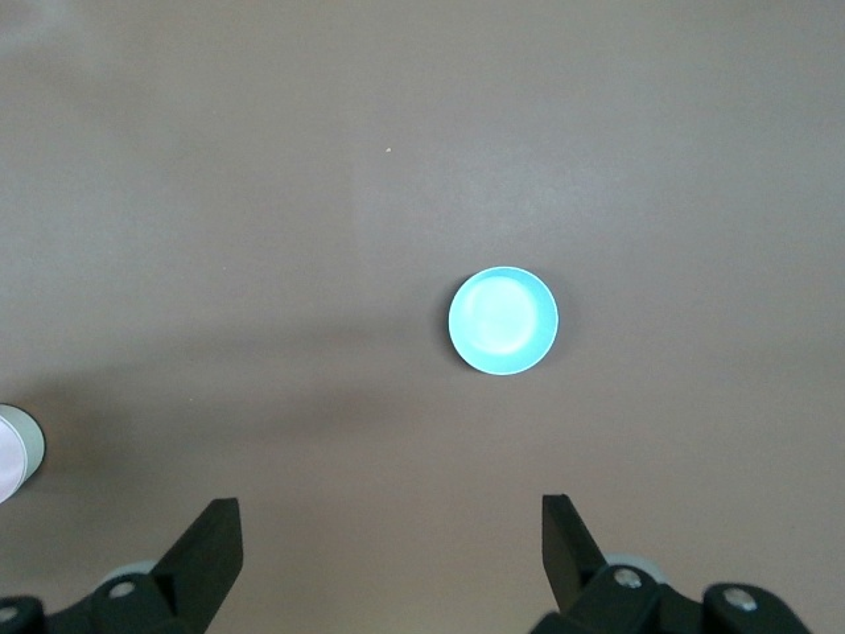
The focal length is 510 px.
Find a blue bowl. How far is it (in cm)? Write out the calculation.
Location: (503, 313)
Edges: (449, 320), (557, 320)
Apparent size = 557 - 449 = 108 px
Actual size: about 12.2 cm
Depth = focal length * actual size / apparent size = 510 * 12.2 / 108 = 57.6 cm
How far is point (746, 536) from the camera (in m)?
0.639
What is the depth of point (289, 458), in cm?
62.5
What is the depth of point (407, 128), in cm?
57.4
